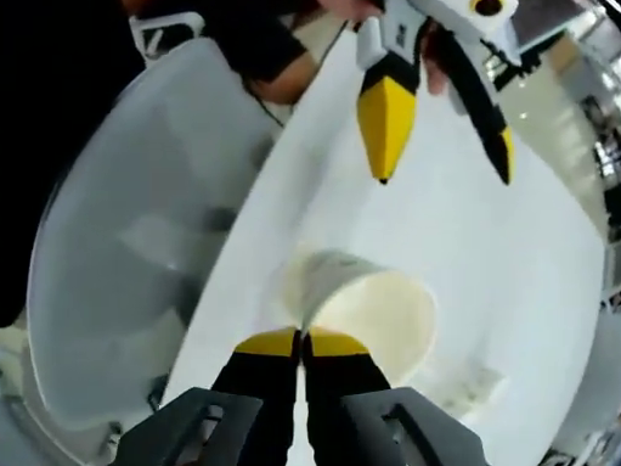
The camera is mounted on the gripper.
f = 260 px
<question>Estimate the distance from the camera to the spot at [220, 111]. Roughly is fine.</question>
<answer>25 cm</answer>
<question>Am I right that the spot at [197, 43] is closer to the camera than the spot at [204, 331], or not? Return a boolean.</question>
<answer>true</answer>
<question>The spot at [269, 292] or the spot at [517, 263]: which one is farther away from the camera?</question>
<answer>the spot at [517, 263]</answer>
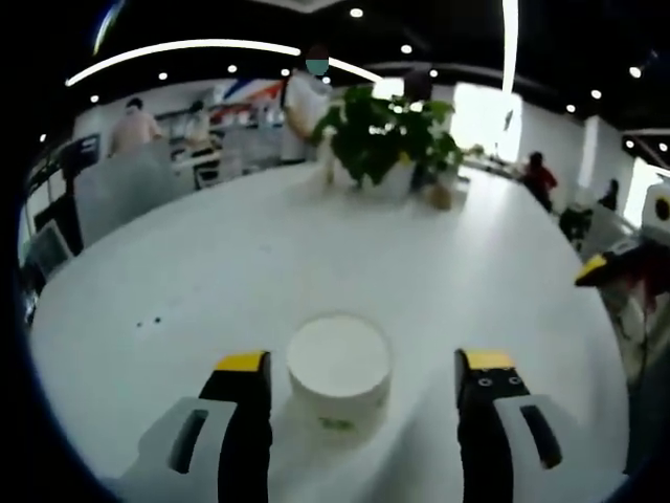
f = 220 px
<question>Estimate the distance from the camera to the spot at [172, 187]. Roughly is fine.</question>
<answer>159 cm</answer>
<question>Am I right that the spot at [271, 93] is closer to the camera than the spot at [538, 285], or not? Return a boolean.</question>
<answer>false</answer>
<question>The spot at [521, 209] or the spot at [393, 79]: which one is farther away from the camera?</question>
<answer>the spot at [393, 79]</answer>
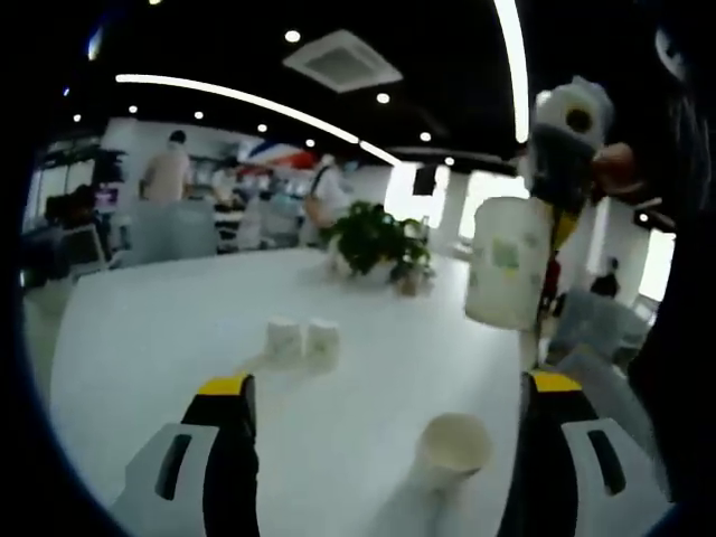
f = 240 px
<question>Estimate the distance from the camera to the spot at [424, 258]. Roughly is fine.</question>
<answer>90 cm</answer>
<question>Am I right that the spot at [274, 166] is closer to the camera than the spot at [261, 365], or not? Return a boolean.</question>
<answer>false</answer>
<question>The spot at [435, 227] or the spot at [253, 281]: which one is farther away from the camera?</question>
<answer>the spot at [435, 227]</answer>
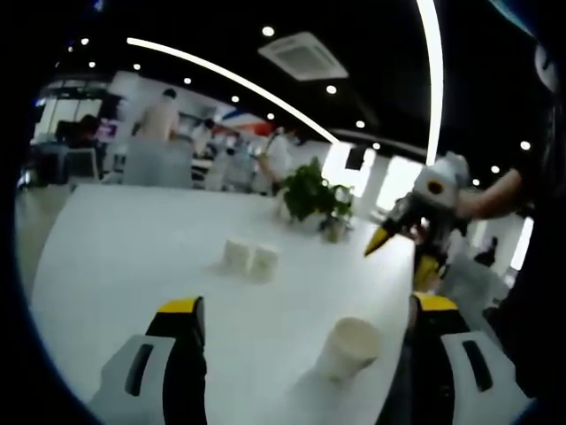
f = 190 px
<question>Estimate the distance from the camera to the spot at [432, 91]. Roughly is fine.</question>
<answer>142 cm</answer>
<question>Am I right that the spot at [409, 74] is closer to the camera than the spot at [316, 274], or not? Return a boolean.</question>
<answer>false</answer>
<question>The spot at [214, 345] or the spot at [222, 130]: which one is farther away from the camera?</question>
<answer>the spot at [222, 130]</answer>
